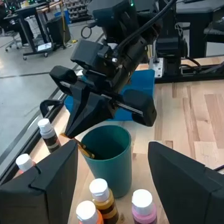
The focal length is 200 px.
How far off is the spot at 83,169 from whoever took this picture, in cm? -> 44.9 centimetres
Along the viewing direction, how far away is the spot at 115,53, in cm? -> 27.9 centimetres
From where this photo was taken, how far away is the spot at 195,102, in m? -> 0.583 metres
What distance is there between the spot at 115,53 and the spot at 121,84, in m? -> 0.055 metres
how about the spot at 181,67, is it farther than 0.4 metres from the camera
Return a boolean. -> True
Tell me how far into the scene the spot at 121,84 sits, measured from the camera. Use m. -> 0.318 metres
